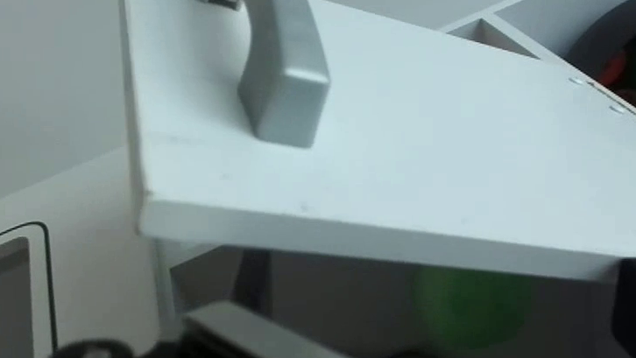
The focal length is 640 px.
Is the spot at <46, 277> nearer the camera than the spot at <198, 323> is? Return a boolean. -> false
Is the spot at <31, 3> nearer the camera than the spot at <30, 320> is? Return a boolean. -> false
Is the spot at <437, 6> nearer the camera than the spot at <398, 279> is? Return a boolean. -> false
what is distance of the spot at <20, 228> to the camera -> 0.384 metres
Determine the distance from the spot at <198, 323> to the spot at <46, 277>. -> 0.262 metres
